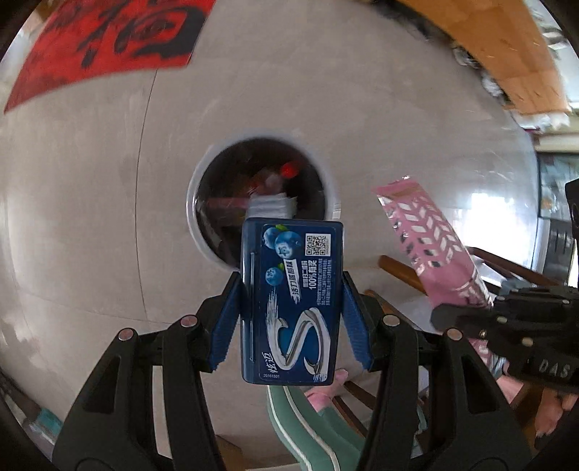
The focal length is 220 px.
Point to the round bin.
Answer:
(262,203)

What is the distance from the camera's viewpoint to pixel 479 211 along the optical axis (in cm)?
87.0

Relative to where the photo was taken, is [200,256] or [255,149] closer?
[255,149]

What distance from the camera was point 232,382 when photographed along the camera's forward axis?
590 millimetres

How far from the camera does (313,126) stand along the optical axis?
0.577 meters

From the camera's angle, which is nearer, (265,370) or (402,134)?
(265,370)

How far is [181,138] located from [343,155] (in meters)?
0.448

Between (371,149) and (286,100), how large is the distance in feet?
0.980

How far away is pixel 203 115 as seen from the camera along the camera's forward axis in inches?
19.29

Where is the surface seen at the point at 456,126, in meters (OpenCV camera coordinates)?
(0.769, -0.477, 0.755)

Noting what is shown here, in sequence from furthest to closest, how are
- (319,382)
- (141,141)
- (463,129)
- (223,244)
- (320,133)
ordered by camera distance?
(463,129)
(320,133)
(141,141)
(223,244)
(319,382)

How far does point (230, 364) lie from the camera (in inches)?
22.86

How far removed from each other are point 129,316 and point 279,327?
64.5cm

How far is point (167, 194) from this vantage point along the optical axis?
48.8cm

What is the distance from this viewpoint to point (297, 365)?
0.089 meters

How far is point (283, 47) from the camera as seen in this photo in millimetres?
520

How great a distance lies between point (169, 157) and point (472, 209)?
1268 millimetres

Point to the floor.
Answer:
(91, 217)

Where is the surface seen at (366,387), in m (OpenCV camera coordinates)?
(0.332, 0.713, 0.776)
